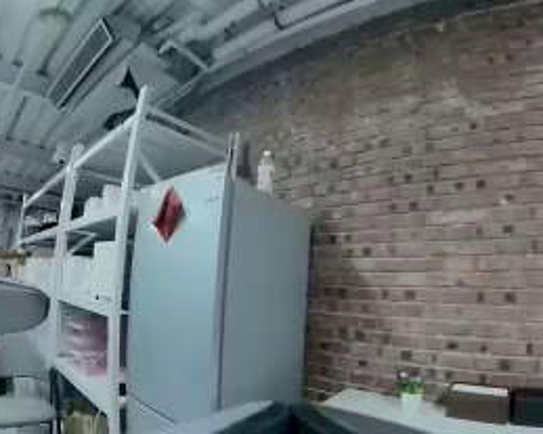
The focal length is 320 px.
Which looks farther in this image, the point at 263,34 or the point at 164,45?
the point at 164,45

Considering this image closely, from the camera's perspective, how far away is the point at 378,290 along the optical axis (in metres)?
1.22

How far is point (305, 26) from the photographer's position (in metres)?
1.57

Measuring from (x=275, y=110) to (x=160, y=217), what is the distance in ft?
3.39

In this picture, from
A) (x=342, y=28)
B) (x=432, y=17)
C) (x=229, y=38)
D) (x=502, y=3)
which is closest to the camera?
(x=502, y=3)

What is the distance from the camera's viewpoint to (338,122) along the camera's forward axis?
152.6 centimetres

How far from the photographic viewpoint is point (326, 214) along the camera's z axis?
1454mm

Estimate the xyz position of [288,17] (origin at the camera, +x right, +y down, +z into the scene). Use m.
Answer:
(0.078, -1.064, 1.561)

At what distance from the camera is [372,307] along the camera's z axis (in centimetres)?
121.6

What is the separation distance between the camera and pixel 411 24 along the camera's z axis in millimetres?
1386

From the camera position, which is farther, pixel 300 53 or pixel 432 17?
pixel 300 53

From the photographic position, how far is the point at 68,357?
1696 millimetres

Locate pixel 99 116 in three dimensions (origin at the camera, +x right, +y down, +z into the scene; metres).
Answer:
(-1.938, -1.158, 3.329)

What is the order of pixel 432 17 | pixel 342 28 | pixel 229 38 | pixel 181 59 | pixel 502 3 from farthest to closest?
pixel 181 59, pixel 229 38, pixel 342 28, pixel 432 17, pixel 502 3

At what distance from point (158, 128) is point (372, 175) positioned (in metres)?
1.05

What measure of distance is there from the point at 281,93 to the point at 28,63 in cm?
243.4

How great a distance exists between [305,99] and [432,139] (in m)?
0.76

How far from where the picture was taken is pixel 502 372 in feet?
2.81

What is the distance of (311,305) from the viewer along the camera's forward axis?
139.7 centimetres

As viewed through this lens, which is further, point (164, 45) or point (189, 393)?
point (164, 45)

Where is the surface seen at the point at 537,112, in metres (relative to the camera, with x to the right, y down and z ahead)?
(0.998, -0.424, 0.959)

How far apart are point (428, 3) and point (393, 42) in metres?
0.29

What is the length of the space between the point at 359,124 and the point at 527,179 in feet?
2.51
